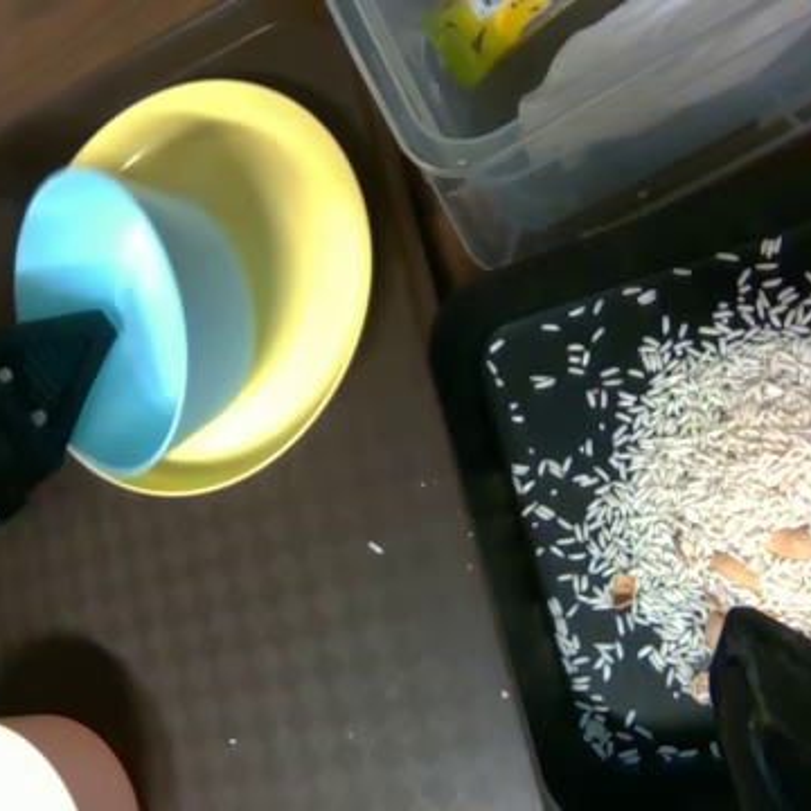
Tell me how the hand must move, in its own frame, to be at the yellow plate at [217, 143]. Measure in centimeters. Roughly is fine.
6 to the left, 4 up and 28 forward
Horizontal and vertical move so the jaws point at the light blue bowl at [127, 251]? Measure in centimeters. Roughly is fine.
9 to the left and 0 up
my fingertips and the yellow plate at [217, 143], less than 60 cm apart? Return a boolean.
true
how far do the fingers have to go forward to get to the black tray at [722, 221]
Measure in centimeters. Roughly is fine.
19
